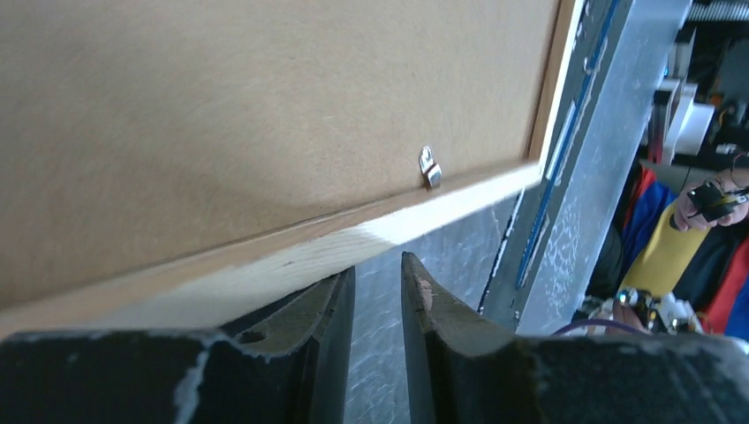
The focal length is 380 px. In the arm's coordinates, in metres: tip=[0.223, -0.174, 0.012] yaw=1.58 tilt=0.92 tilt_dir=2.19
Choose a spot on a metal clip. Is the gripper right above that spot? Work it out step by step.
Metal clip: pixel (430, 168)
Spot straight below the gripper: (375, 260)
Offset right in the image ≈ 0.040 m
Offset up in the image ≈ 0.028 m
Image right, in the arm's axes = (cos(yaw), sin(yaw)) = (cos(1.58), sin(1.58)) = (-0.009, 1.000)
Image up, in the arm's axes = (-sin(yaw), cos(yaw)) = (-1.000, -0.009)
Move = offset right · image right + offset up · image up = 0.040 · (-0.009, 1.000) + 0.028 · (-1.000, -0.009) = (-0.028, 0.040) m
New position = tip + move = (0.223, -0.174) + (-0.028, 0.040) = (0.195, -0.134) m
Distance to move = √((-0.028)² + 0.040²) = 0.049 m
Lined up (within 0.02 m)? 0.049 ≥ 0.02, so no
